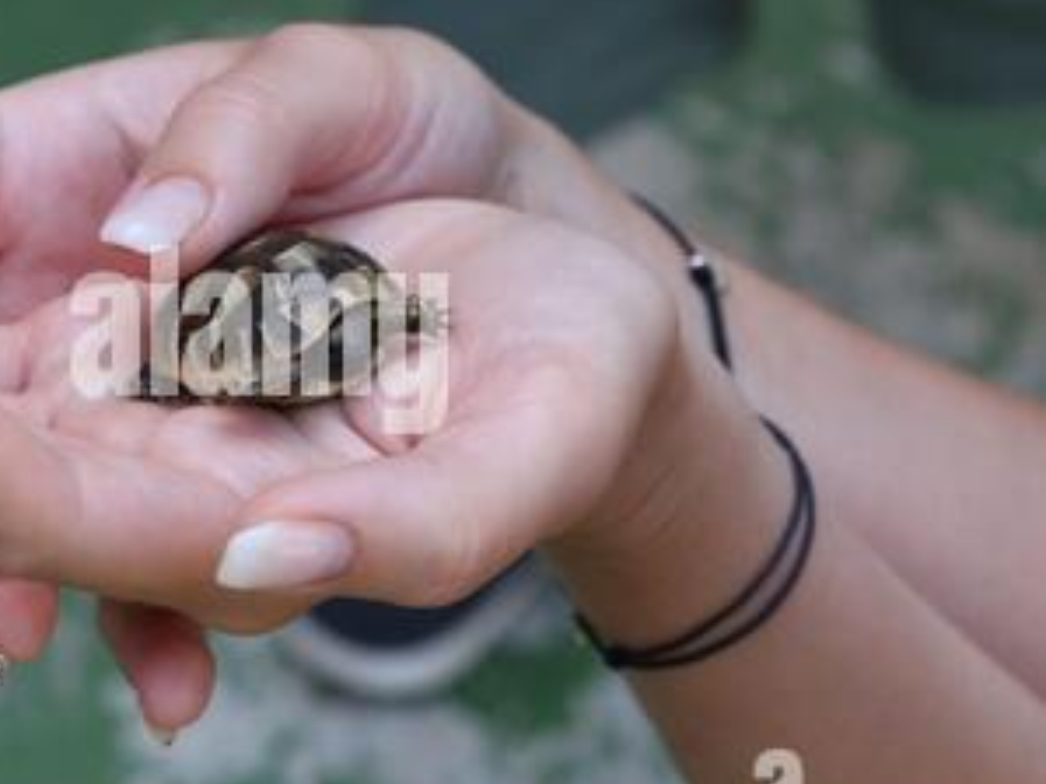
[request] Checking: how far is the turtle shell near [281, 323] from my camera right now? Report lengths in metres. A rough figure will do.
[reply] roughly 0.53 metres
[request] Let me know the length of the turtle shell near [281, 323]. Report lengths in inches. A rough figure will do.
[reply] roughly 2 inches
